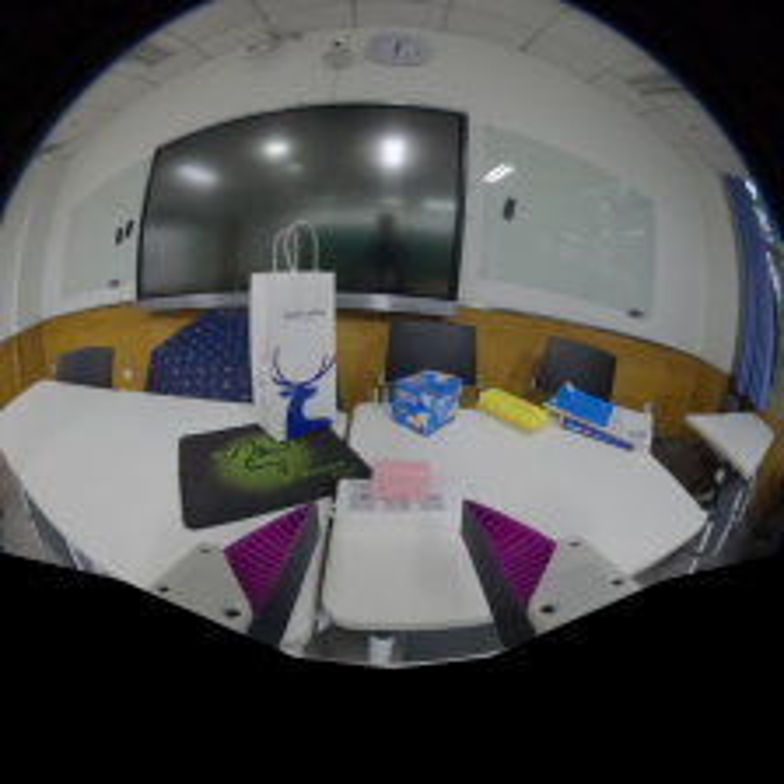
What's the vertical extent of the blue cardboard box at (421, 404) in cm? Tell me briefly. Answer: It stands 8.9cm high.
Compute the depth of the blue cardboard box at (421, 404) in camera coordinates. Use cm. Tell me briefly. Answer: That's 56.6cm.
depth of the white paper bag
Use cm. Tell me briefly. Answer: The depth is 46.1cm.
